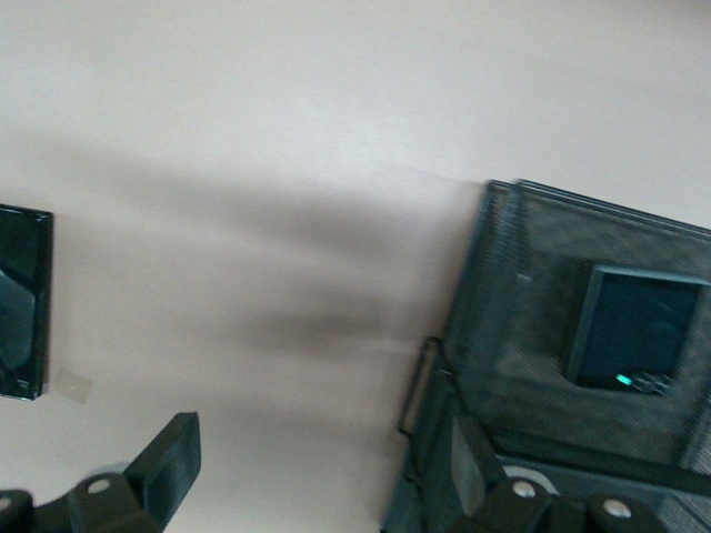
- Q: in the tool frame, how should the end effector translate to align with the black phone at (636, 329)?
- The offset is 19.0 centimetres to the right and 0.8 centimetres up.
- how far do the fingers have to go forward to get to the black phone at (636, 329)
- 11.0 centimetres ahead.
